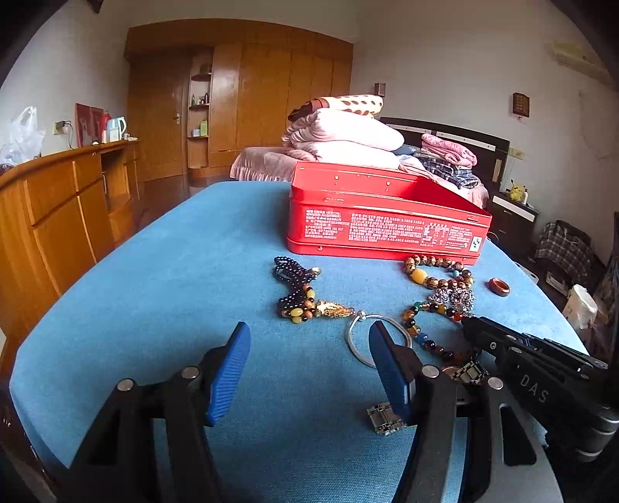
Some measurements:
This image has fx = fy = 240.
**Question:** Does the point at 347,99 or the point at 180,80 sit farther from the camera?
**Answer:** The point at 180,80, it's more distant.

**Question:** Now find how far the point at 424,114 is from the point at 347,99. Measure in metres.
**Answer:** About 1.96m, straight-line.

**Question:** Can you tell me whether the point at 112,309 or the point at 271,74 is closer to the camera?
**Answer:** The point at 112,309 is in front.

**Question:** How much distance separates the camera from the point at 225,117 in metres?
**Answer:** I'd estimate 2.69m.

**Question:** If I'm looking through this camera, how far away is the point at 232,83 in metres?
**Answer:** 2.45m, roughly.

